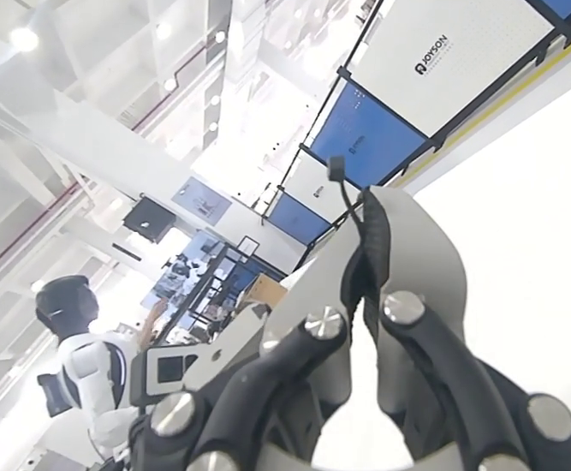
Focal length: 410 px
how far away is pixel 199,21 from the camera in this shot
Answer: 5.88 meters
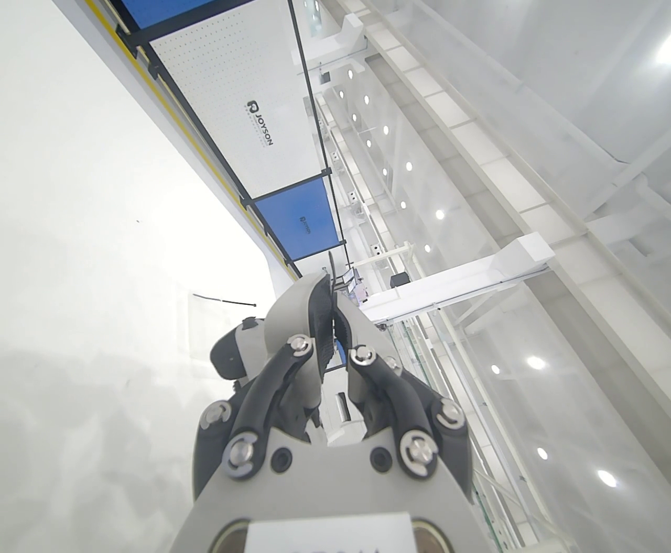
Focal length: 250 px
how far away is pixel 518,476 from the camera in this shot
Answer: 3.58 meters
